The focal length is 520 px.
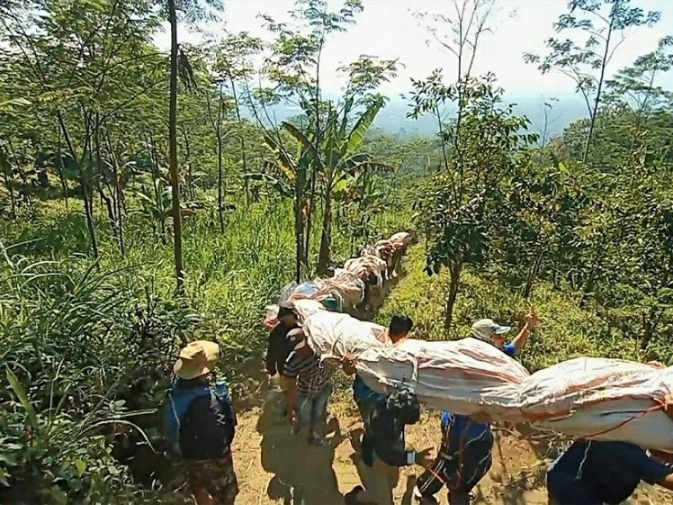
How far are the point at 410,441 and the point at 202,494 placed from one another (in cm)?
178

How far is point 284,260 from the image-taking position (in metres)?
8.50

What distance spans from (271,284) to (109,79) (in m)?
3.23

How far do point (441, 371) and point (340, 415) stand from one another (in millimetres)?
2297

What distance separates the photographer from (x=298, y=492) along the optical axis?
12.4 ft

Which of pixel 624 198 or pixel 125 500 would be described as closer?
pixel 125 500

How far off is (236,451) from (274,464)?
39 cm

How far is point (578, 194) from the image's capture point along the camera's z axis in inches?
277

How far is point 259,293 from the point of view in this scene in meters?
6.40

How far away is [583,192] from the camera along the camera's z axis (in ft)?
23.6

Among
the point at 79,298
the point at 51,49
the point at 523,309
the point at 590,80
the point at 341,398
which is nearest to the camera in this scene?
the point at 79,298

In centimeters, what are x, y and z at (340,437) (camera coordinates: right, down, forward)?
(4, 156, 443)

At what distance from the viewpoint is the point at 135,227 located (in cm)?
1078

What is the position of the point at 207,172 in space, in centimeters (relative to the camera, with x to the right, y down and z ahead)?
(-354, -221, 1477)

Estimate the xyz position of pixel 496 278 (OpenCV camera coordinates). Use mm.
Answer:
(2790, 456, 8956)

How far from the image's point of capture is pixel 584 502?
2422 mm

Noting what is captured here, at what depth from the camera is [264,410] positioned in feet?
16.2

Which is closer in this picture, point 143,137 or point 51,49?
point 51,49

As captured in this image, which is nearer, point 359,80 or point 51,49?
point 51,49

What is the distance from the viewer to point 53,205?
46.4ft

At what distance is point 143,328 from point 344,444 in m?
1.85

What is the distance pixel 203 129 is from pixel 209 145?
1.50ft

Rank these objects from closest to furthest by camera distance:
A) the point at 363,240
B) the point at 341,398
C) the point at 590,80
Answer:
1. the point at 341,398
2. the point at 363,240
3. the point at 590,80
